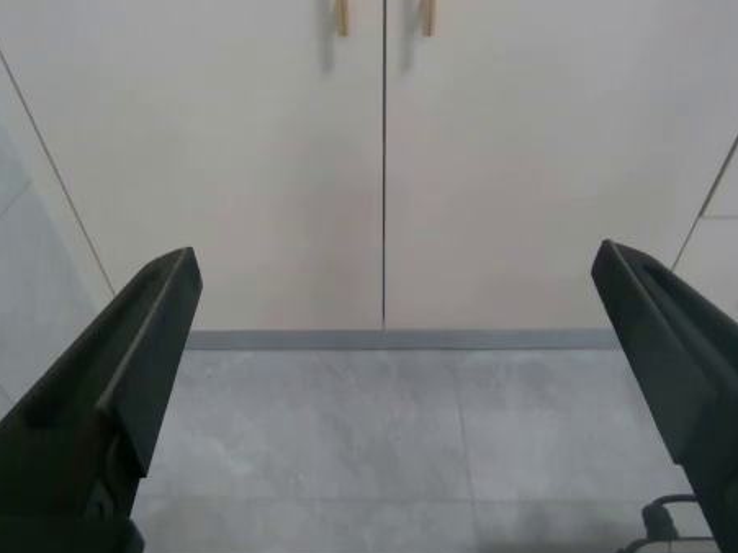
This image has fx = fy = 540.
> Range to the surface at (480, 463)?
The camera is 76.2 centimeters from the surface at (480, 463).
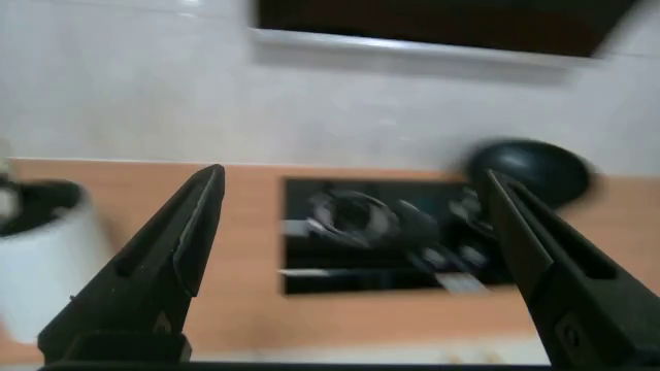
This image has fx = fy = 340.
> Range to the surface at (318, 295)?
The camera is 57.1 centimeters from the surface at (318, 295).
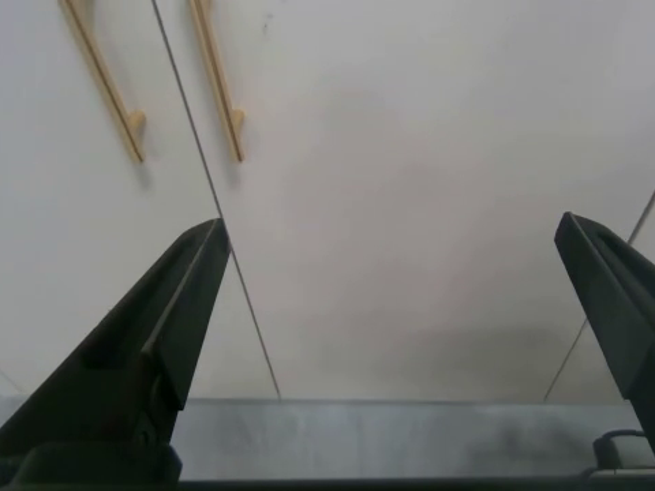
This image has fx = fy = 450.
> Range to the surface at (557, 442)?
The camera is 67.0 centimeters from the surface at (557, 442).
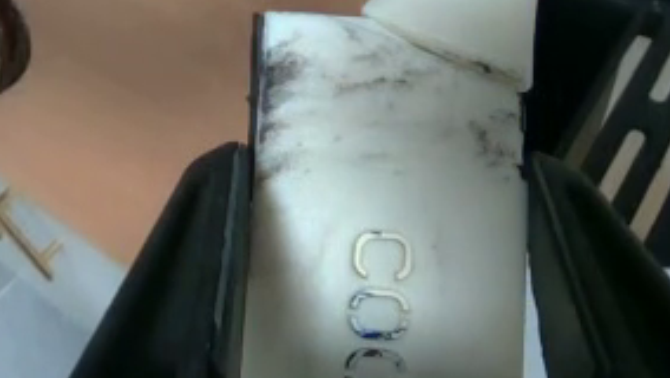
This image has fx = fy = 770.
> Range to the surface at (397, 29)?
The camera is 13.6 centimeters from the surface at (397, 29).
